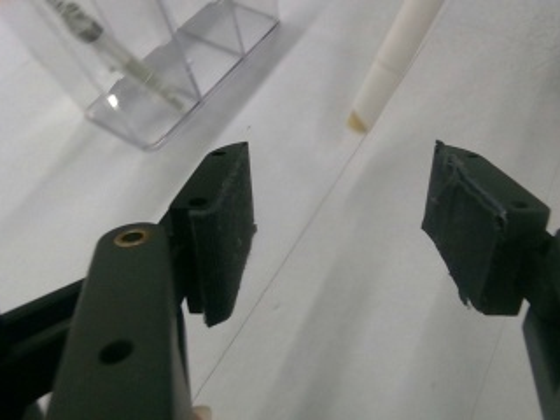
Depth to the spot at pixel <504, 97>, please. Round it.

about 20 centimetres

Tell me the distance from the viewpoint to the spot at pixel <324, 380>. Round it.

about 14 centimetres

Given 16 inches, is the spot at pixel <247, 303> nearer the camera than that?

yep

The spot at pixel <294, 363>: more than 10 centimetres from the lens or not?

yep

